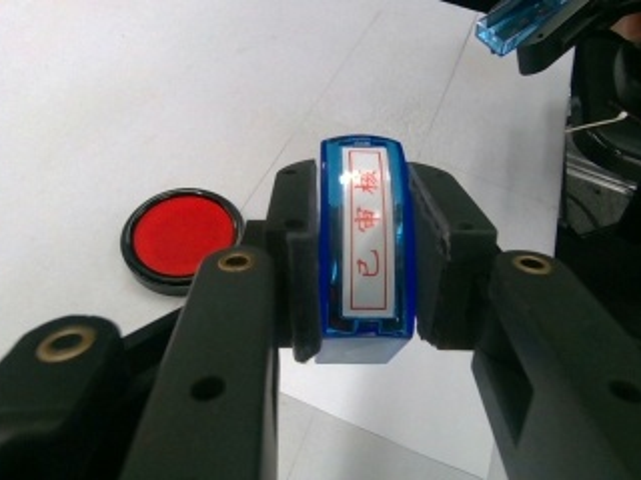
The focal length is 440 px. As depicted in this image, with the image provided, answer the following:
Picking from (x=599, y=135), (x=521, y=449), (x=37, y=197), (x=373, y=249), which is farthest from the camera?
(x=599, y=135)

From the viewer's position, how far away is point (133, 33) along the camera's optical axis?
376mm

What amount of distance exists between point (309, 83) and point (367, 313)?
0.307 m

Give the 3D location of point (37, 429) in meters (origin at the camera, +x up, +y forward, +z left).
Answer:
(-0.020, 0.047, 0.030)

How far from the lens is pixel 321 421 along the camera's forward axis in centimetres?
21.2

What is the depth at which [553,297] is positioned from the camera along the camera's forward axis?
0.068m

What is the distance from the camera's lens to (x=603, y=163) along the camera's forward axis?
2.431ft

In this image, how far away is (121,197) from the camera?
27.7cm

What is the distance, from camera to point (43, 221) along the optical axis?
26.1 centimetres

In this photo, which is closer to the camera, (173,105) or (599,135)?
(173,105)

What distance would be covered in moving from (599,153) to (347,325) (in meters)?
0.816

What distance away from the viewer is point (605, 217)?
42.14 inches

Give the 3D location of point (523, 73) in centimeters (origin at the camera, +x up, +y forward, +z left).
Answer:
(9.1, 23.3, -11.1)

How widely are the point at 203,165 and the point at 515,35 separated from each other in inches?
8.08

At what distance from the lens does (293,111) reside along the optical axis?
13.40 inches

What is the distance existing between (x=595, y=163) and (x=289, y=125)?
655 mm

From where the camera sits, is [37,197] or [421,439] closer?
[421,439]
